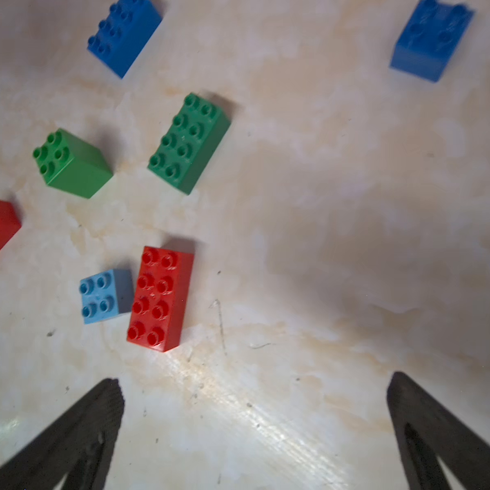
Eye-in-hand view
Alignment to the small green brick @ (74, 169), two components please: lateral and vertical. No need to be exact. 0.14 meters left; 0.04 meters up.
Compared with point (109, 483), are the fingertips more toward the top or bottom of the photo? Top.
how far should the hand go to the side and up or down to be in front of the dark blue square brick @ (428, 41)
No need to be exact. 0.10 meters right; 0.11 meters up.
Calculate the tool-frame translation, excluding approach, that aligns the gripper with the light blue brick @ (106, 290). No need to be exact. 0.11 meters left; 0.04 meters down.
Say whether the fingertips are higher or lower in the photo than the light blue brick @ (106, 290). Lower.
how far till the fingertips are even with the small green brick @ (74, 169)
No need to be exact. 0.15 meters.
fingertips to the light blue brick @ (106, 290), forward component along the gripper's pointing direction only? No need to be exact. 0.10 meters.
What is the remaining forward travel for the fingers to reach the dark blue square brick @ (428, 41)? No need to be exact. 0.13 meters.
